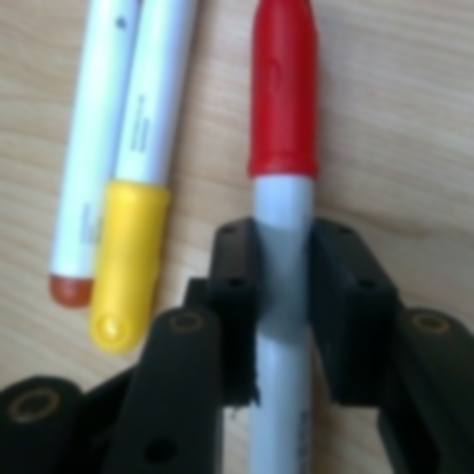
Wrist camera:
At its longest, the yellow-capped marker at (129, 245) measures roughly 0.046 meters.
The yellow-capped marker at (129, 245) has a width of 0.016 meters.
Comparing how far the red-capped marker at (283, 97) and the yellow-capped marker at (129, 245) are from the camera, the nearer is the red-capped marker.
